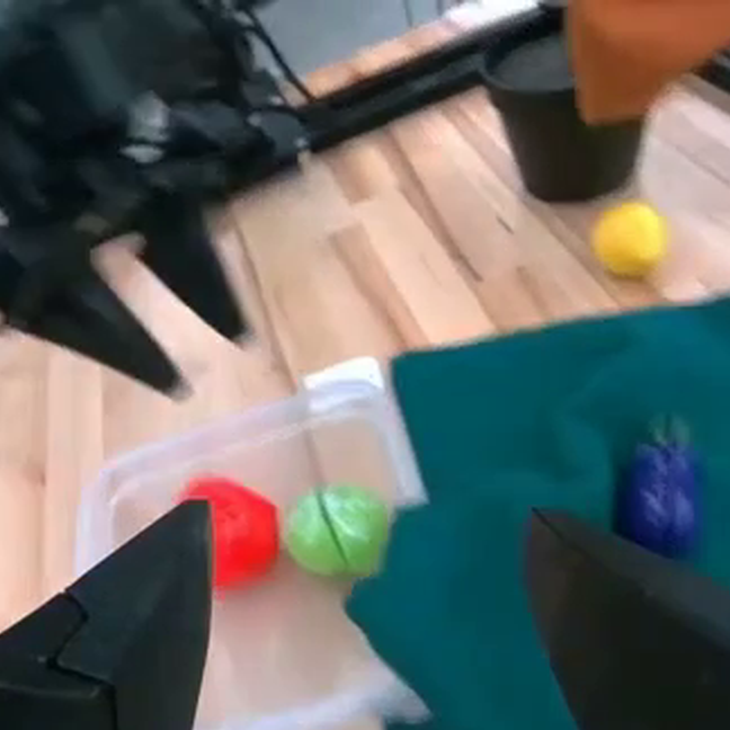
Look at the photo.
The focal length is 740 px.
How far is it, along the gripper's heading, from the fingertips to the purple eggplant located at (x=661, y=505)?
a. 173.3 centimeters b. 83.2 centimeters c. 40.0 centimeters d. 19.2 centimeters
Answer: d
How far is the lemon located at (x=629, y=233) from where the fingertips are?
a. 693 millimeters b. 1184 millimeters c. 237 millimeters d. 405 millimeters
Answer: d
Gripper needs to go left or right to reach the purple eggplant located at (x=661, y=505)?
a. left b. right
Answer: b
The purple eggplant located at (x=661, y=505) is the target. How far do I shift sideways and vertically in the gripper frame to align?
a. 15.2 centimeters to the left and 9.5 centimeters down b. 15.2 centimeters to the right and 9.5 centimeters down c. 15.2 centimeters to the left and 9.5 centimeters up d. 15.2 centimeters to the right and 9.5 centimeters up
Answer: b
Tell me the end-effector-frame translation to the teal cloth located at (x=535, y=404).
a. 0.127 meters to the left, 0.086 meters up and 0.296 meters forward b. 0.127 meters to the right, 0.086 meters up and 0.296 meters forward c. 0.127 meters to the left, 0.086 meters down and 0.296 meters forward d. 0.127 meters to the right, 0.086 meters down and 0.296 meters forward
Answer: d
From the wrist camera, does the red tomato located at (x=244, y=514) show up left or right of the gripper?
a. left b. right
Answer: a
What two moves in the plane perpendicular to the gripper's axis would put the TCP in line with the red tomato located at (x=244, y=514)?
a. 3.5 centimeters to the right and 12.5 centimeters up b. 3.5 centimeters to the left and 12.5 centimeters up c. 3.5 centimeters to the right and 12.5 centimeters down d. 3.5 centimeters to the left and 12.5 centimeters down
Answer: d
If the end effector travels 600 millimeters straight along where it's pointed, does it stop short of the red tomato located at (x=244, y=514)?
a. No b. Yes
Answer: a
